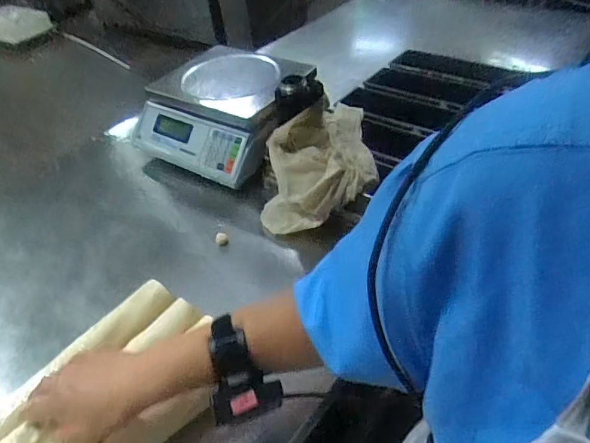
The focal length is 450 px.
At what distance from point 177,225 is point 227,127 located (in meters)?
0.21

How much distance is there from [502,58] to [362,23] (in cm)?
41.9

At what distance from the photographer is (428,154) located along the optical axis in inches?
10.13

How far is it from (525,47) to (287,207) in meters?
0.92

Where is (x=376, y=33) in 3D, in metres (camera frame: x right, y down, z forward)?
(0.255, -0.588, 1.396)

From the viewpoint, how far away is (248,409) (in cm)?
42.4

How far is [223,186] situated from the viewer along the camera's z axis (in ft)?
2.76

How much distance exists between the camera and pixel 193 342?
1.477ft

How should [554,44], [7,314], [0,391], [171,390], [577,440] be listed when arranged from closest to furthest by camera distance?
[577,440], [171,390], [0,391], [7,314], [554,44]

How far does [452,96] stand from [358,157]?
315 mm

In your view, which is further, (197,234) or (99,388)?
(197,234)

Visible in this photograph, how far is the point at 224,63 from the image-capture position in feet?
3.11

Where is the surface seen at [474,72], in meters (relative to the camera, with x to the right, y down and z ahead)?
(0.375, -0.312, 0.936)

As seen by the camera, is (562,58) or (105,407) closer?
(105,407)

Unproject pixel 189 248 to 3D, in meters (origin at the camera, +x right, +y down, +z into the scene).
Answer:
(-0.183, 0.047, 0.773)

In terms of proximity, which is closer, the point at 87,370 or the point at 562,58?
the point at 87,370

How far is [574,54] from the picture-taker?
1.26 meters

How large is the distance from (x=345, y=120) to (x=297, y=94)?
138mm

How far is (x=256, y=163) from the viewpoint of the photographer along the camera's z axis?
841mm

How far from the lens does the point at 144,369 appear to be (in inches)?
17.59

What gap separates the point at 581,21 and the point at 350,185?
1007 millimetres

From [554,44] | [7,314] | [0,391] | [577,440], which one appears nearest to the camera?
[577,440]

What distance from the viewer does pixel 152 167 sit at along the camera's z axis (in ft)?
3.05
